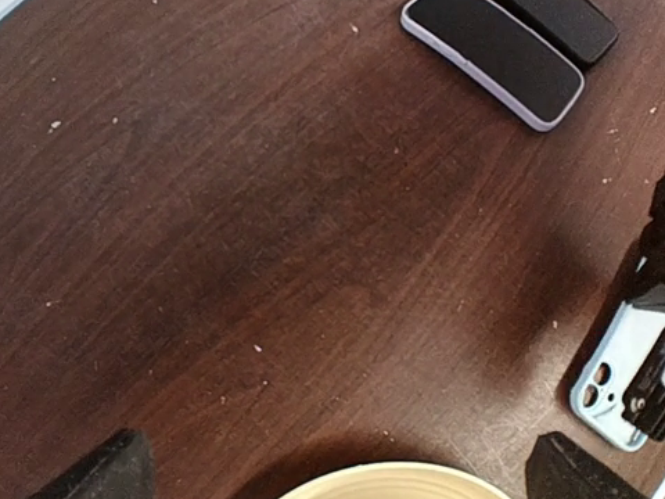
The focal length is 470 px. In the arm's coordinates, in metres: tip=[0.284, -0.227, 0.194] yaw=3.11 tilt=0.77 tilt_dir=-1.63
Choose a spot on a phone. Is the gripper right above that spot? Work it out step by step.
Phone: pixel (541, 2)
Spot straight below the gripper: (332, 413)
Offset right in the picture ≈ 0.184 m
Offset up in the picture ≈ 0.325 m
Picture right, in the arm's axes = (cos(yaw), sin(yaw)) = (cos(3.11), sin(3.11)) = (-1.000, 0.032)
Picture up, in the arm's axes = (-sin(yaw), cos(yaw)) = (-0.032, -1.000)
Move = offset right × picture right + offset up × picture up = 0.184 × (-1.000, 0.032) + 0.325 × (-0.032, -1.000) = (-0.194, -0.319) m
Target = tip + move = (0.284, -0.227) + (-0.194, -0.319) = (0.090, -0.546) m
Distance to move = √((-0.194)² + (-0.319)²) = 0.373 m
Lined up (within 0.02 m)? 0.373 ≥ 0.02, so no
